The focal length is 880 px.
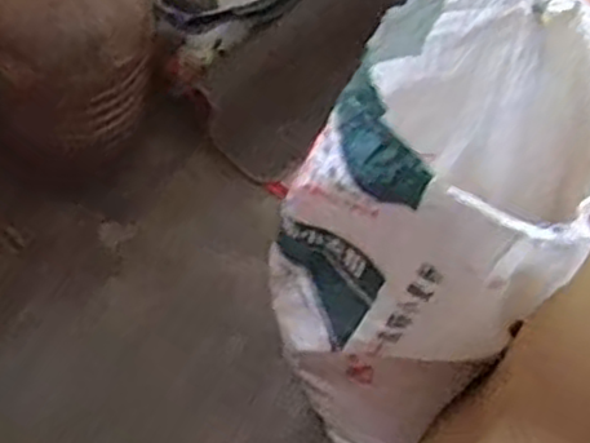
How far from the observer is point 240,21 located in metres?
1.436

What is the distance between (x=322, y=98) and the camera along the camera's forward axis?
1471mm

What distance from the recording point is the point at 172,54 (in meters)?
1.431

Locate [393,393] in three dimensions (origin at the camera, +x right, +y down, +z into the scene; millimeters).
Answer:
(137, 239, 1245)

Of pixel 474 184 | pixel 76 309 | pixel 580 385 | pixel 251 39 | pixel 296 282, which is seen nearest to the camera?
pixel 580 385

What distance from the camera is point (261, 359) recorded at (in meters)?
1.342

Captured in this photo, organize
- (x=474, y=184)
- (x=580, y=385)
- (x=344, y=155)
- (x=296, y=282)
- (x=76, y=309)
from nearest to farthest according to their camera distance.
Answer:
(x=344, y=155)
(x=580, y=385)
(x=474, y=184)
(x=296, y=282)
(x=76, y=309)

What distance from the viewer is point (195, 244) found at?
54.88 inches

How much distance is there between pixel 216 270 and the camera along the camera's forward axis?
1390 millimetres

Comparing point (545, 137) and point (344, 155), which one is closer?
point (344, 155)

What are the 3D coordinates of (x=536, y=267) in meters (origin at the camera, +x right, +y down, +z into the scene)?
(0.233, 0.045, 0.855)

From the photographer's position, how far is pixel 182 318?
1.349 meters

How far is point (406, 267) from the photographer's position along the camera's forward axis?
989 mm

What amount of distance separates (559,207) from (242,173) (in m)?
0.592

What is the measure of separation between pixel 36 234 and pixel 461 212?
79.5cm

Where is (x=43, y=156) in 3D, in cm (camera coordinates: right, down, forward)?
(-37.3, -9.6, 130.5)

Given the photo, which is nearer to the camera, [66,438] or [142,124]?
[66,438]

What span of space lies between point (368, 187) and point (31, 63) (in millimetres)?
624

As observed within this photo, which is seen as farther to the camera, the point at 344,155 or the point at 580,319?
the point at 580,319

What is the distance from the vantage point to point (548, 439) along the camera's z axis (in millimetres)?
989

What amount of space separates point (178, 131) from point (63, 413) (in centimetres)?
47.9

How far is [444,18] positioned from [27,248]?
753 millimetres

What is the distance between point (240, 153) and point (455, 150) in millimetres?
535
